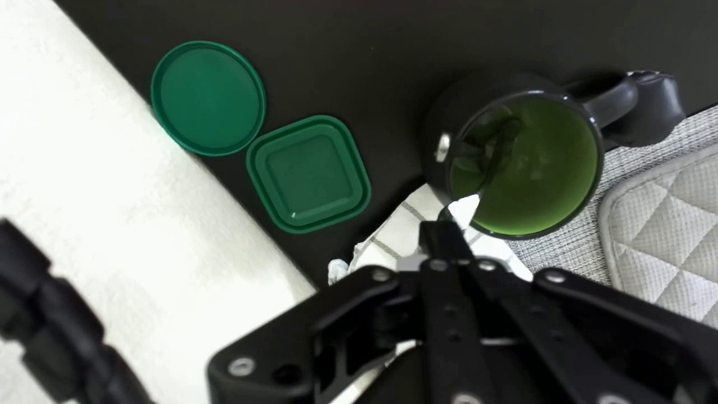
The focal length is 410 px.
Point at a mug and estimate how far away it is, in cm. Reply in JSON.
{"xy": [512, 139], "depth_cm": 30.7}
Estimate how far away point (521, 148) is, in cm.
30.9
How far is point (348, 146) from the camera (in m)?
0.330
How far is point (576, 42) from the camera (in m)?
0.304
